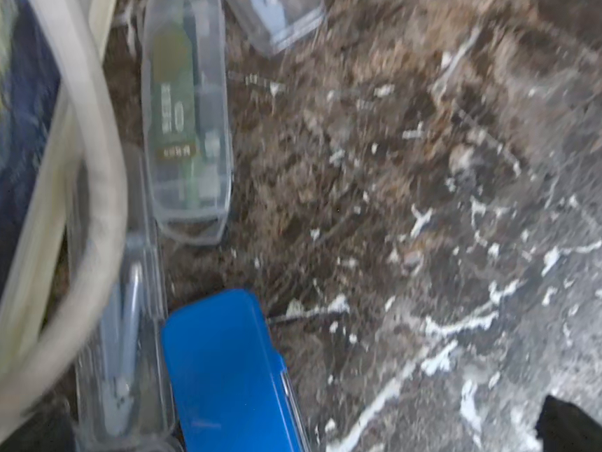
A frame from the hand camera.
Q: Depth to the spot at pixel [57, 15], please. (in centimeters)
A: 12.5 cm
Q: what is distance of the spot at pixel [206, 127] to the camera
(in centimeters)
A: 24.0 cm
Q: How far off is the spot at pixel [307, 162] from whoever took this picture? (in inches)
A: 9.8 in
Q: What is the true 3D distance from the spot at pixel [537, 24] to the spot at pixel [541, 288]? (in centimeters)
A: 12.6 cm
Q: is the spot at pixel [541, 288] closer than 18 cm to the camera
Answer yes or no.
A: no
